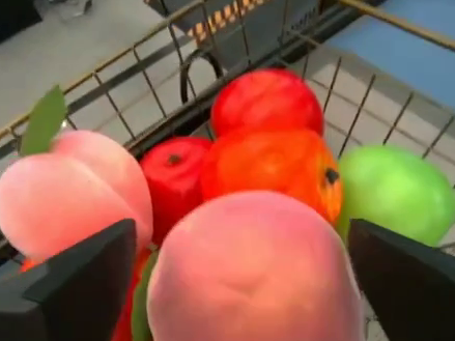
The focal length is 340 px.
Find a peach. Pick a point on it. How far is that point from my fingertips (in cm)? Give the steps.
Where the fingertips would meet: at (242, 238), depth ≈ 11.0 cm
Peach: at (255, 295), depth ≈ 9.1 cm
Ahead = object depth - fingertip depth = 9.1 - 11.0 = -1.9 cm
Right of the fingertips ≈ 0.2 cm
Down from the fingertips ≈ 1.3 cm
Total distance = √(ahead² + right² + down²) = √((-1.9)² + 0.2² + 1.3²) = 2.3 cm
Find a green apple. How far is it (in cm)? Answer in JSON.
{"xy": [400, 196], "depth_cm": 16.4}
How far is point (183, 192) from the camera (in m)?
0.18
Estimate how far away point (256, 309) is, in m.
0.09
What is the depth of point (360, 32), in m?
0.35
